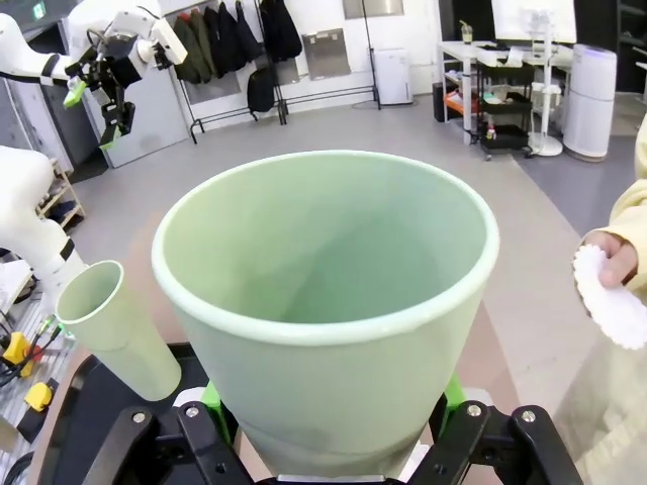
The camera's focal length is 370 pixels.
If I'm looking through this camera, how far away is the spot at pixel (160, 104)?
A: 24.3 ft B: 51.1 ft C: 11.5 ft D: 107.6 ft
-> C
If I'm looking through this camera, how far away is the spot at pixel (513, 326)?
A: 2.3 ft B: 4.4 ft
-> B
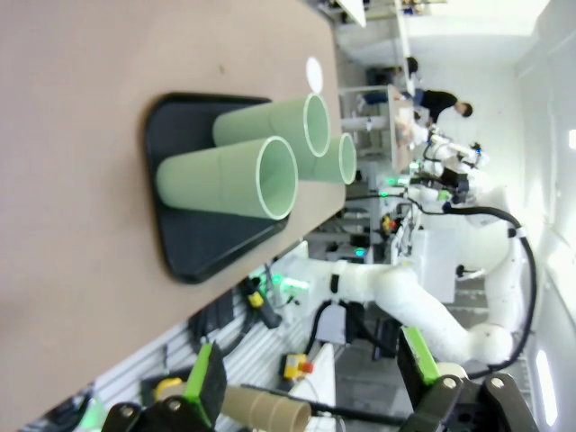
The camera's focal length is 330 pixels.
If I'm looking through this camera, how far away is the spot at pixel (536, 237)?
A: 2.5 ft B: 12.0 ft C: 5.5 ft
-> B
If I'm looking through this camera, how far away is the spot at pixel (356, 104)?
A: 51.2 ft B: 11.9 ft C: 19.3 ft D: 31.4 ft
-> B
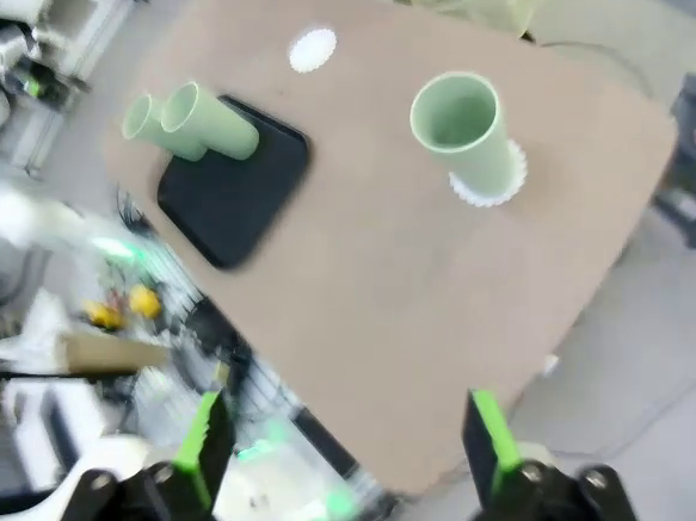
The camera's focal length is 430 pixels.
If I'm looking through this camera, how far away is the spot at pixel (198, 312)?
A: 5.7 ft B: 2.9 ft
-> B
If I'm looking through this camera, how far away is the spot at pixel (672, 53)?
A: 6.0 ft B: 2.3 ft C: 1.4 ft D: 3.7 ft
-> D
